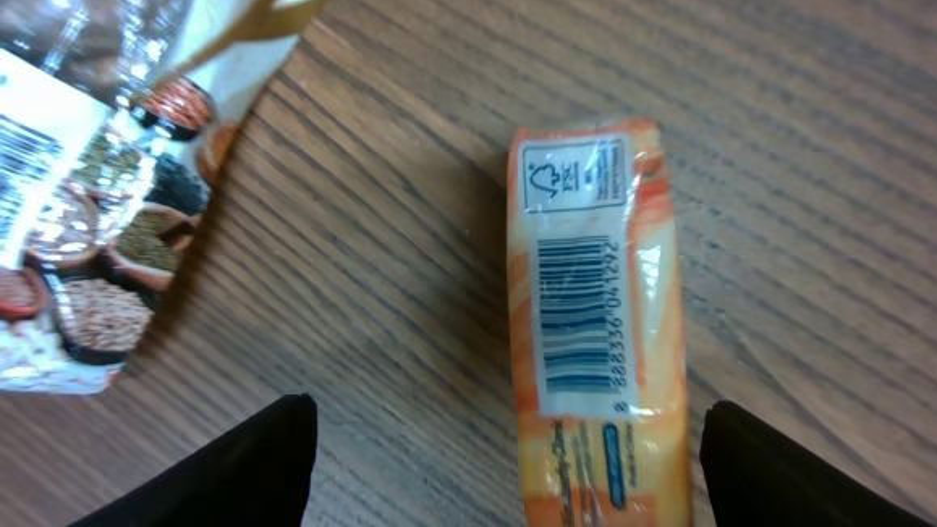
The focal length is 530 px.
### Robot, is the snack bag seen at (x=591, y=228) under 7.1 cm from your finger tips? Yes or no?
yes

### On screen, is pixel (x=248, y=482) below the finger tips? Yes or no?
yes

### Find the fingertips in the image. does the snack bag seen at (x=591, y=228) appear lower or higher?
higher

